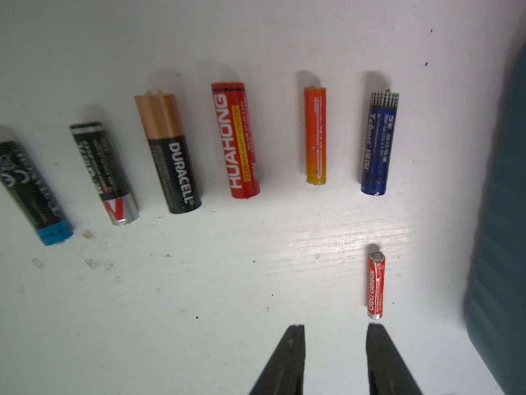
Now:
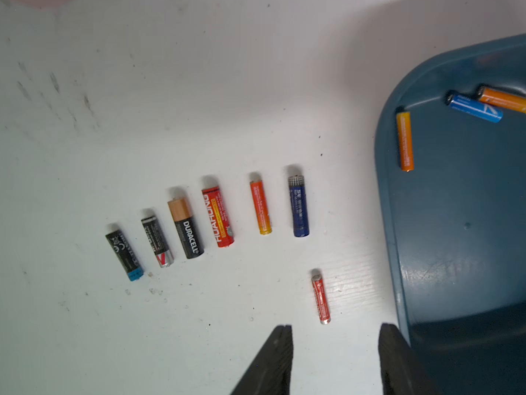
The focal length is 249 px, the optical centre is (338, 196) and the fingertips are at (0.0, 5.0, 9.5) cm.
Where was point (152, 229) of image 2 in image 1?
[97, 149]
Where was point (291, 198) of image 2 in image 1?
[374, 128]
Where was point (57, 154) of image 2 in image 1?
out of view
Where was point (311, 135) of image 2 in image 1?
[420, 25]
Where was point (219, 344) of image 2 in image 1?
[211, 344]
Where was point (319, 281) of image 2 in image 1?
[382, 262]
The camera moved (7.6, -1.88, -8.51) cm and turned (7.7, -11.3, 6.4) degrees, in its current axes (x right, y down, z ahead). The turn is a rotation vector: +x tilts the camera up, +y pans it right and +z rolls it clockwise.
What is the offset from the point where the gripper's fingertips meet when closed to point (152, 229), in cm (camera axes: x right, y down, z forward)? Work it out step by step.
Match in image 1: (97, 149)
Lens distortion: small
Without the rotation = (97, 149) rotated by (-7.7, 11.3, -6.4) degrees = (178, 208)
Shift in x = 178 - 152 = 26 px
Pixels from centre = 178 - 338 = -160 px
Depth = (focal length · move right - pixels from centre · move ahead) / shift = (249 · 7.6 - (-160) · (-8.51)) / 26 = (1892.4 - 1361.6) / 26 = 530.8 / 26 = 20.4 cm
Right of the camera = (x - centre x) · depth / focal length = (152 - 338) · 20.4 / 249 = -15.2 cm
Down from the camera = (y - centre y) · depth / focal length = (229 - 196) · 20.4 / 249 = 2.7 cm
Offset = (right, down, depth) - fingertips = (-15.2, 2.7, 20.4) - (0.0, 5.0, 9.5) = (-15.2, -2.3, 10.9) cm
Between the fingers? no
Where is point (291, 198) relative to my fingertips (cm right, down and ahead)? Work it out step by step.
Match in image 1: (374, 128)
Lens distortion: small
Without the rotation = (374, 128) rotated by (-7.7, 11.3, -6.4) degrees = (418, 154)
Shift in x = 418 - 291 = 127 px
Pixels from centre = 418 - 338 = 80 px
Depth = (focal length · move right - pixels from centre · move ahead) / shift = (249 · 7.6 - 80 · (-8.51)) / 127 = (1892.4 - (-680.8)) / 127 = 2573.2 / 127 = 20.3 cm
Right of the camera = (x - centre x) · depth / focal length = (291 - 338) · 20.3 / 249 = -3.8 cm
Down from the camera = (y - centre y) · depth / focal length = (198 - 196) · 20.3 / 249 = 0.2 cm
Offset = (right, down, depth) - fingertips = (-3.8, 0.2, 20.3) - (0.0, 5.0, 9.5) = (-3.8, -4.8, 10.8) cm
Between the fingers? no
